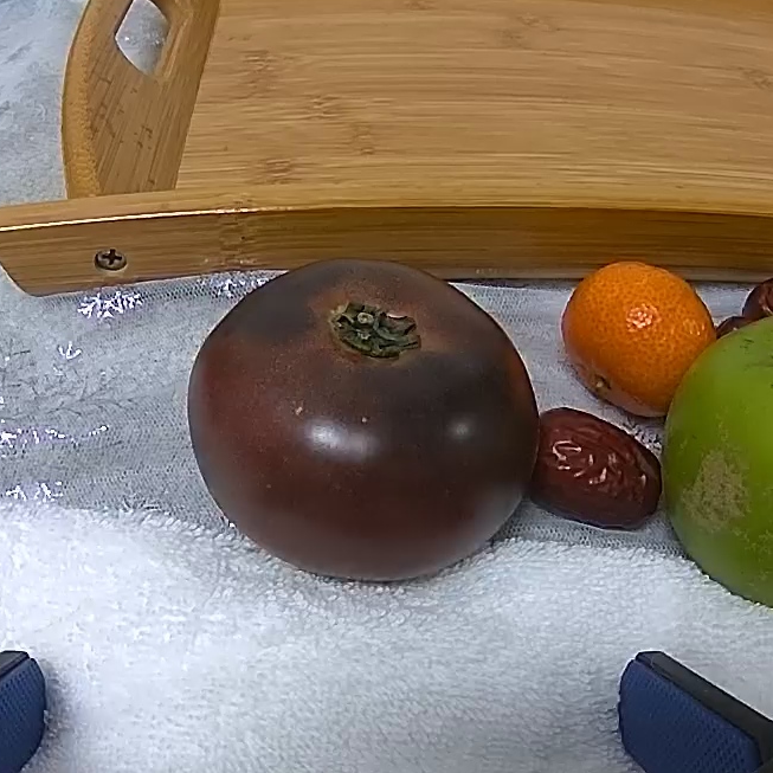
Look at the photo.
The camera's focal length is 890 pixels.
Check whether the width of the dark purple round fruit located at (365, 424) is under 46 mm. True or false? false
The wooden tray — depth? roughly 277 mm
